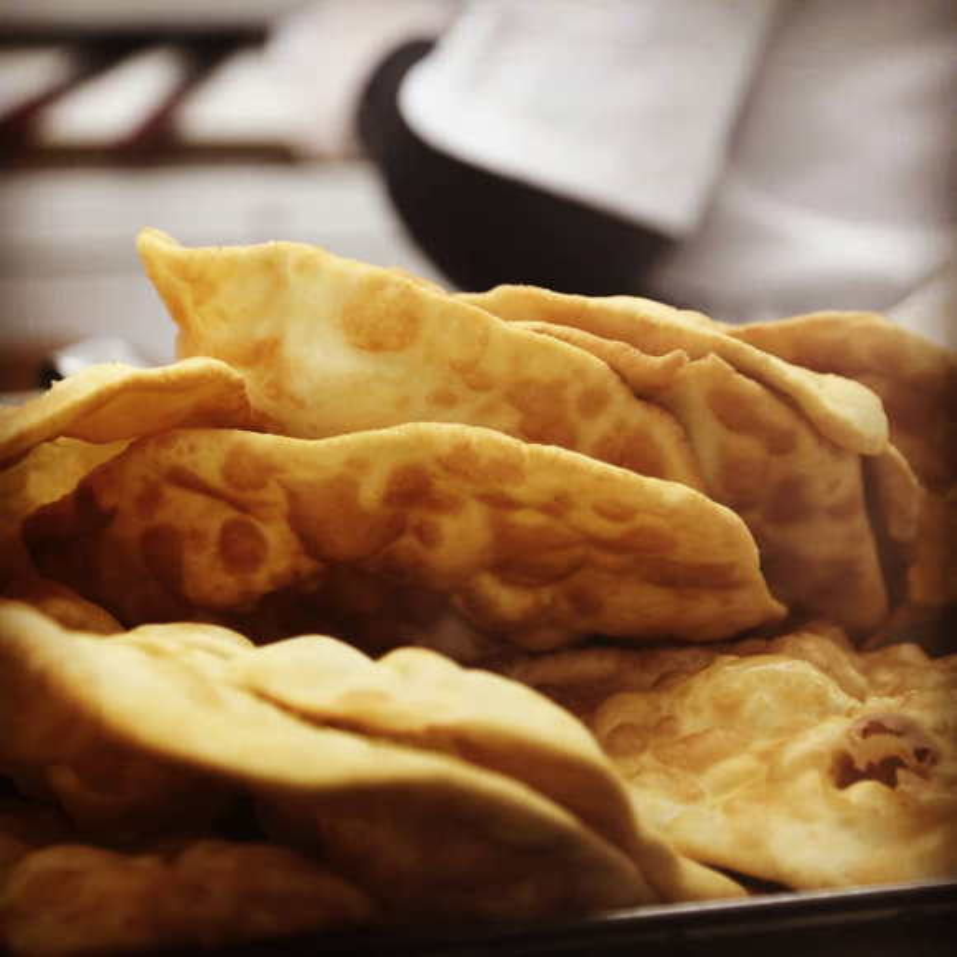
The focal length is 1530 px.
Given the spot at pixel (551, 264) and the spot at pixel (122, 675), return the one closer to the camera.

spot at pixel (122, 675)

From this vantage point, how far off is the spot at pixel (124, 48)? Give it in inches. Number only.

14.4

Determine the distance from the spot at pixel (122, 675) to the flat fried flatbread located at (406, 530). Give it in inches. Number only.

3.9

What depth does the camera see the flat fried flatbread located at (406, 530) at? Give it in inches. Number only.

14.9

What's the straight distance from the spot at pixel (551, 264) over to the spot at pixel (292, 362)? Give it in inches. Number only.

3.0

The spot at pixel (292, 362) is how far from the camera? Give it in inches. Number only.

14.9

